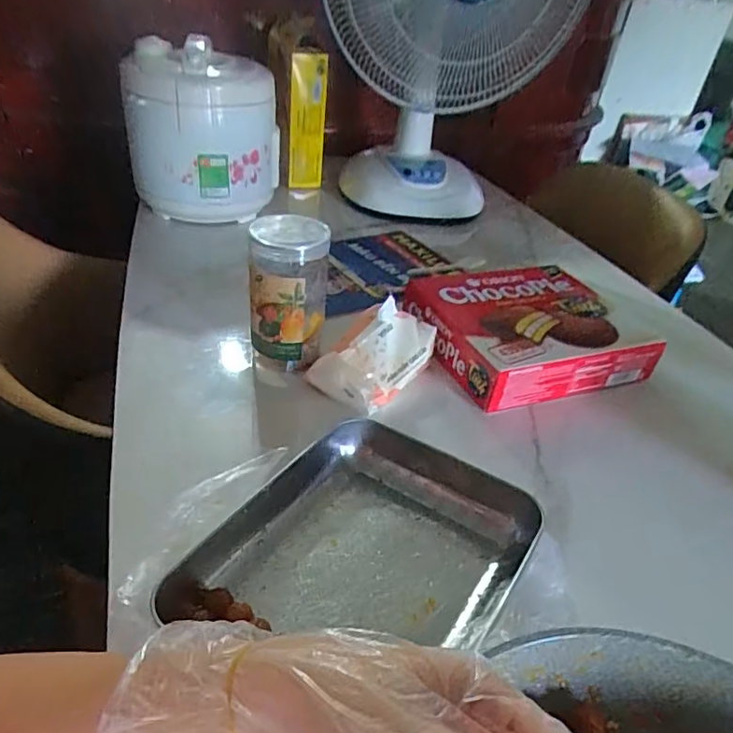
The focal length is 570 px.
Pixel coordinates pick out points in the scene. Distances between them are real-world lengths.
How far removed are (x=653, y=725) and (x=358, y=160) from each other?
1080 millimetres

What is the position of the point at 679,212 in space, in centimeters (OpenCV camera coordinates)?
(53.3, -25.8, 102.6)

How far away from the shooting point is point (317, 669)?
0.650 feet

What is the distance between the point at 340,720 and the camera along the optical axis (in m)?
0.18

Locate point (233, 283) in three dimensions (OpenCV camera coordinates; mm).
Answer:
(-221, -133, 949)

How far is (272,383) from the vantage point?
66.4cm

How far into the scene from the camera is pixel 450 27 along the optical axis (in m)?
0.90

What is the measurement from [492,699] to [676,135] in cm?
217.7

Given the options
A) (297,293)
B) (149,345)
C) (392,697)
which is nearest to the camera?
(392,697)

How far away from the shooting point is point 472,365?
634 millimetres

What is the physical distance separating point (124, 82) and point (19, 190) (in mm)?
375

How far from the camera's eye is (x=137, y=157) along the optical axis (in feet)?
3.14

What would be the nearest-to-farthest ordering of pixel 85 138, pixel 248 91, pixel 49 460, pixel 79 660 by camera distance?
pixel 79 660 → pixel 248 91 → pixel 85 138 → pixel 49 460

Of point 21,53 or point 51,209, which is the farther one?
point 51,209

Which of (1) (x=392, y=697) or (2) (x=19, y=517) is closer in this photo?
(1) (x=392, y=697)

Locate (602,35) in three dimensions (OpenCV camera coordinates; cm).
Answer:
(57.7, -80.3, 151.1)

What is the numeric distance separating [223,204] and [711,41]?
1645 mm

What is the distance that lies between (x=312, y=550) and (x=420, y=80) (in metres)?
0.84

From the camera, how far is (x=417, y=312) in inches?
27.68

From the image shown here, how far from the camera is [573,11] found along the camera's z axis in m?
0.94

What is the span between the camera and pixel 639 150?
1.97 m

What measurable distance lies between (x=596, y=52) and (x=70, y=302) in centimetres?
138.4
